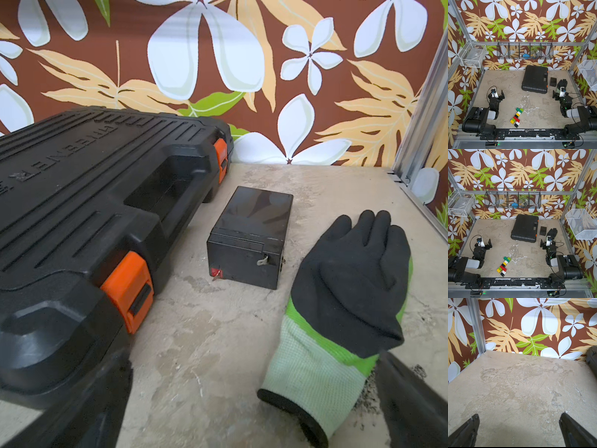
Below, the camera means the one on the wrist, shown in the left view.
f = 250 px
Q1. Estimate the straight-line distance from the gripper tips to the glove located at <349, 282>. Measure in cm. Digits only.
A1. 16.3

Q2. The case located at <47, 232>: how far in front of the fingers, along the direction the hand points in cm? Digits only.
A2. 9.8

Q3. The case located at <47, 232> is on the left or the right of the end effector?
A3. left

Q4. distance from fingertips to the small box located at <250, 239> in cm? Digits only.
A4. 13.8

